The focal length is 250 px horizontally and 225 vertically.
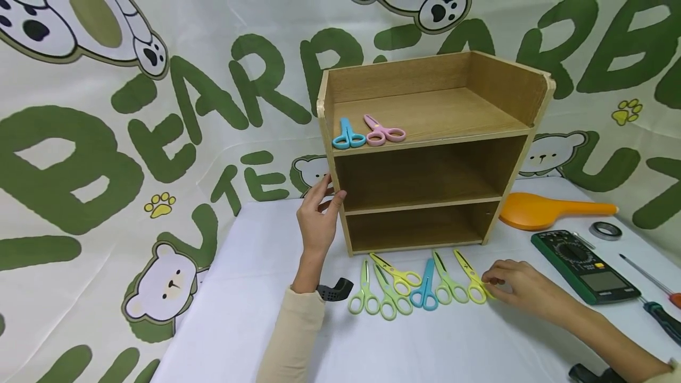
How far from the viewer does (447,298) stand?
480mm

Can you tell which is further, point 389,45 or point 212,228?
point 212,228

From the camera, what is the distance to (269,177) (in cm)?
75.4

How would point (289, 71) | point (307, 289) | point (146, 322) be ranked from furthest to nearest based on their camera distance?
point (289, 71) → point (146, 322) → point (307, 289)

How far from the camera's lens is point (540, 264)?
51.4cm

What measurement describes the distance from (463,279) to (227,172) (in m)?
0.652

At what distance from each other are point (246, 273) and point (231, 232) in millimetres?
180

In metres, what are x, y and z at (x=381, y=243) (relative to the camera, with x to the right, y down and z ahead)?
(0.081, 0.136, 0.578)

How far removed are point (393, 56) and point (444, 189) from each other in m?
0.335

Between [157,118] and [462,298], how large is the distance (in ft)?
2.230

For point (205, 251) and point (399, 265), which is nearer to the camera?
point (399, 265)

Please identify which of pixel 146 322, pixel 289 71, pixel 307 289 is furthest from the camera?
pixel 289 71

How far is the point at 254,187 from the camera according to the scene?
30.86 inches

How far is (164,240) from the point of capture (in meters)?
0.527

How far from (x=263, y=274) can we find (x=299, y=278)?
0.224 metres

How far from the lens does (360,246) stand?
0.579m

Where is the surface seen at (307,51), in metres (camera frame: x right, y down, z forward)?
(-0.083, -0.328, 0.520)

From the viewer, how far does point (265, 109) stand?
0.608 metres

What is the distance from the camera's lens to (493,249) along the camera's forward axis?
0.558 meters

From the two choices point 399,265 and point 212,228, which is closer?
point 399,265

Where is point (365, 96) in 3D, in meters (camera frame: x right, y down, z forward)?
(0.044, -0.246, 0.575)

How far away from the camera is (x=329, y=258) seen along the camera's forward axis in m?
0.596

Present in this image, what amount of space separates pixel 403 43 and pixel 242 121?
430mm
